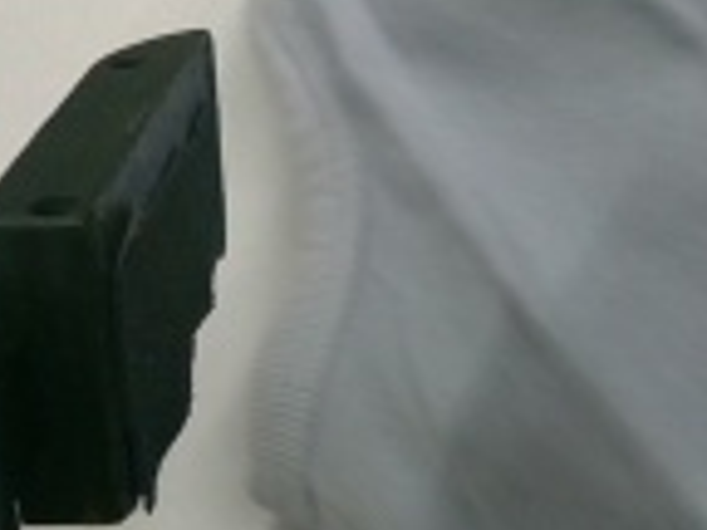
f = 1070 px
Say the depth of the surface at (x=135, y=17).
23.0 cm
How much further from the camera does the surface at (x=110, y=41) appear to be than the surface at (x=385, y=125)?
4.4 cm
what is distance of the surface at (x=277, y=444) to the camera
16.8 cm
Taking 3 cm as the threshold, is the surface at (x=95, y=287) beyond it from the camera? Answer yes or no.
Yes
